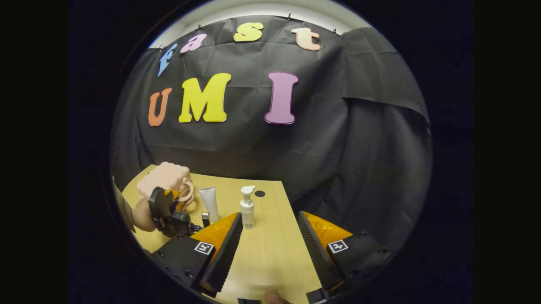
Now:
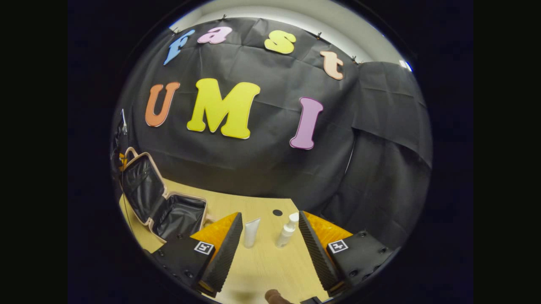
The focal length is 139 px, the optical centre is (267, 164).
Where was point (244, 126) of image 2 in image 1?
[220, 110]
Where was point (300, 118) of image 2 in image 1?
[272, 93]
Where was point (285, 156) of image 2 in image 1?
[264, 132]
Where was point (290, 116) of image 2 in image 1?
[262, 93]
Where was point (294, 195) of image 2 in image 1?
[284, 177]
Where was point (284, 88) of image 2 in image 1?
[255, 69]
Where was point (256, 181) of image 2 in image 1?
[242, 162]
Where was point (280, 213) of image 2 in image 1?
[265, 192]
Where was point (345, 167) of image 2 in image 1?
[343, 144]
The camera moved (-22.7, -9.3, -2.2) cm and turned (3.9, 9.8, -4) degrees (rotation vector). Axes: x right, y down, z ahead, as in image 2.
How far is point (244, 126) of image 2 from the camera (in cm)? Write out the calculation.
Match in image 1: (220, 110)
Lens distortion: too large to triangulate
Depth by eye: about 67.3 cm
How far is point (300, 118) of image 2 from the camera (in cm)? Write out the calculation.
Match in image 1: (272, 93)
Lens distortion: too large to triangulate
Depth by eye: about 71.6 cm
